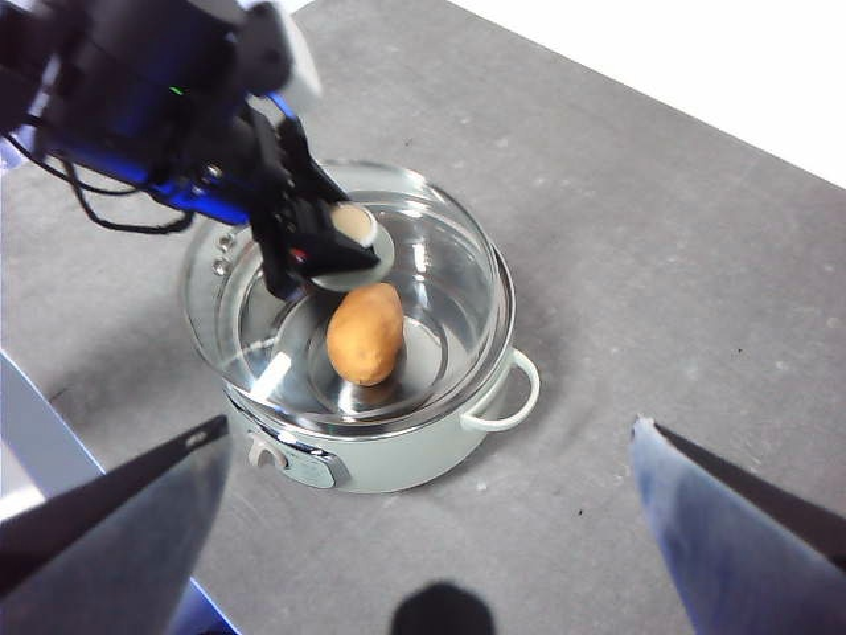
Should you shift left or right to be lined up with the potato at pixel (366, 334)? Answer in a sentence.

I'm going with left.

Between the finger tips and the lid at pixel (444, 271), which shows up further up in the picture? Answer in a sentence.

The lid at pixel (444, 271) is further up in the picture.

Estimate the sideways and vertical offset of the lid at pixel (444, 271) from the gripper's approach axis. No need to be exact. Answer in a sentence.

Aligning the claw with the lid at pixel (444, 271) in gripper coordinates takes 1 cm to the right and 9 cm down.

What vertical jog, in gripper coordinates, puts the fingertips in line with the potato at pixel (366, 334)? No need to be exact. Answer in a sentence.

The gripper's vertical error to the potato at pixel (366, 334), expressed in its own frame, is 12 cm down.

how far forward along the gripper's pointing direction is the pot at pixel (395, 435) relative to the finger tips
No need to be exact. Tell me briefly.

Something like 24 cm.

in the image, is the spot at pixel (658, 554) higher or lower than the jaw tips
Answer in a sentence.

In the image, the spot at pixel (658, 554) appears lower than the jaw tips.

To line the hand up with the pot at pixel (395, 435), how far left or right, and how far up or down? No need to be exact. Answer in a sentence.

Go 3 cm to the left and 16 cm down.

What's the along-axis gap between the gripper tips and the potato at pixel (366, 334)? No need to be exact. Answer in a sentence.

It's 34 cm.

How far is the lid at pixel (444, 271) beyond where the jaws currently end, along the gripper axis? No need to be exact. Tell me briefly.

Around 41 cm forward.

